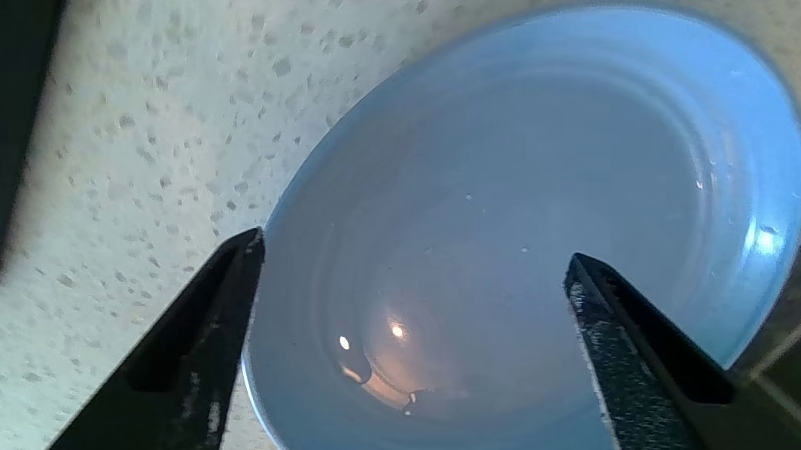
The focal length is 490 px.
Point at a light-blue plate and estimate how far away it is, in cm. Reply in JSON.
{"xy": [589, 132], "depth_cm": 16.5}
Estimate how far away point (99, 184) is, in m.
0.140
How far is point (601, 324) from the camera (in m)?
0.107
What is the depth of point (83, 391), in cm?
17.5
